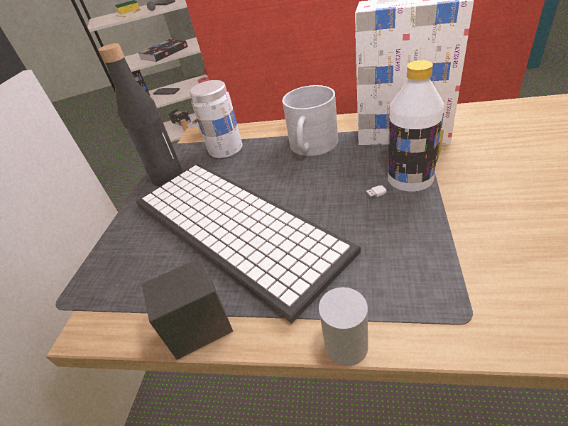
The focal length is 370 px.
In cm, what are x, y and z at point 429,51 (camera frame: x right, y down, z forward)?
(20.9, -23.1, 52.4)

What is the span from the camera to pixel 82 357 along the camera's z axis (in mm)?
421

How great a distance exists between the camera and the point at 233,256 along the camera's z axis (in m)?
0.47

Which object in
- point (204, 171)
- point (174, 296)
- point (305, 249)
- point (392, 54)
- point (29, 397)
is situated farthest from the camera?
point (29, 397)

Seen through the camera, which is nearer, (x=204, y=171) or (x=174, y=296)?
(x=174, y=296)

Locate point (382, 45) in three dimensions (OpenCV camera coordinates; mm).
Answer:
(143, -244, 535)

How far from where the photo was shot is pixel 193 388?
1083 millimetres

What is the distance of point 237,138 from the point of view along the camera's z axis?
68.2cm

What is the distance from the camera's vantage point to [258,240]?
490 mm

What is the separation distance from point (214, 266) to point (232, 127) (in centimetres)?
28.4

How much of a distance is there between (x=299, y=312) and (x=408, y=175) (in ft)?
0.84

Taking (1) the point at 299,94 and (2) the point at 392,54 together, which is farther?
(1) the point at 299,94

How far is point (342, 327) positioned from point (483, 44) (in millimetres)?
842

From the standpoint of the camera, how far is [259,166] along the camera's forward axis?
65.4 cm

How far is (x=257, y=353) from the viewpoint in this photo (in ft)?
1.28

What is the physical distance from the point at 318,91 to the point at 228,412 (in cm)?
87.7

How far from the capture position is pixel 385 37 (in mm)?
527

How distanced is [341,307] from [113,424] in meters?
0.96

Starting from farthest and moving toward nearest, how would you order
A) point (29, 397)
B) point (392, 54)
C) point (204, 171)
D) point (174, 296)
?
point (29, 397), point (204, 171), point (392, 54), point (174, 296)

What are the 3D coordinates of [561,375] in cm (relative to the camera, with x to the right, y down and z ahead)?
(24.9, 14.5, 32.9)

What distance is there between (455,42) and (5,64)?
1910mm

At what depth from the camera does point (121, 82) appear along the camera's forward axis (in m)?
0.55

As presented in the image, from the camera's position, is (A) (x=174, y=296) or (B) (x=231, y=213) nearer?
(A) (x=174, y=296)
